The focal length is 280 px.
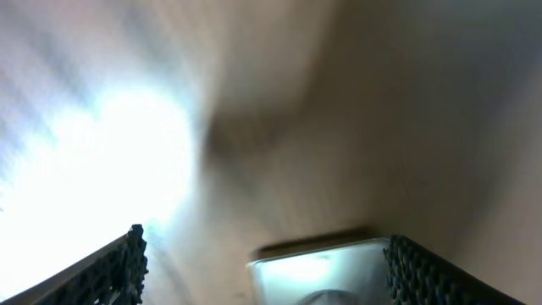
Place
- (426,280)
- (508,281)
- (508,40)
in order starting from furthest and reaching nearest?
(508,281), (508,40), (426,280)

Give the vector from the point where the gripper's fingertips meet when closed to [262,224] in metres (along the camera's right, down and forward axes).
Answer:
(-0.005, 0.005, 0.054)

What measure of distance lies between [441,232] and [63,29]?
0.222m

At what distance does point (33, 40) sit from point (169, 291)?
0.136 m

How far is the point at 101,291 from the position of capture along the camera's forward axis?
0.230ft

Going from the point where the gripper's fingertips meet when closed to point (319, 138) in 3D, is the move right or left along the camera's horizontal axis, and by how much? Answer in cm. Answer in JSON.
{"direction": "right", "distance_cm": 2.5}

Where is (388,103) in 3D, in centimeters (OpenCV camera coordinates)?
(5.9, -2.5, 14.1)

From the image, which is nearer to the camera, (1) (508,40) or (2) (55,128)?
(2) (55,128)

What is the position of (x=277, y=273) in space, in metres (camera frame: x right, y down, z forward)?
(0.002, 0.066, 0.151)

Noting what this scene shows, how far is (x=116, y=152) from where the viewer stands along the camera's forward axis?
12.8 centimetres

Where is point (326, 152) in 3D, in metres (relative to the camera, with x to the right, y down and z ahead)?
(0.028, 0.000, 0.143)

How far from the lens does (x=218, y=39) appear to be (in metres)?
0.122

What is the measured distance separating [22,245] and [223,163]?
0.106 m

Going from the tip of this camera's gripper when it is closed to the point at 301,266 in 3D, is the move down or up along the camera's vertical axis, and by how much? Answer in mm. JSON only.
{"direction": "down", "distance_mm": 29}

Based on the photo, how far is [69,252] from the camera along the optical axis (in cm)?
13.7

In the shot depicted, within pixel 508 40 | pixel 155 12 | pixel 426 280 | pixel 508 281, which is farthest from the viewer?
pixel 508 281

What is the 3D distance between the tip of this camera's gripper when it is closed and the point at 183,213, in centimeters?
6.4

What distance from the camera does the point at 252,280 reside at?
15.8cm

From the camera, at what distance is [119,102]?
0.401 ft

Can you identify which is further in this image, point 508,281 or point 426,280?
point 508,281

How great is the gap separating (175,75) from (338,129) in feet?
0.269

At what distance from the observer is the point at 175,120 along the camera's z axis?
12.8cm

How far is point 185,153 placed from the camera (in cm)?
13.3

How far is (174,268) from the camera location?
149 mm

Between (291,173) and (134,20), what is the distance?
9.9cm

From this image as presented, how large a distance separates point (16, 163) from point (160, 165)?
0.204ft

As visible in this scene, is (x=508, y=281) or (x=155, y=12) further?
(x=508, y=281)
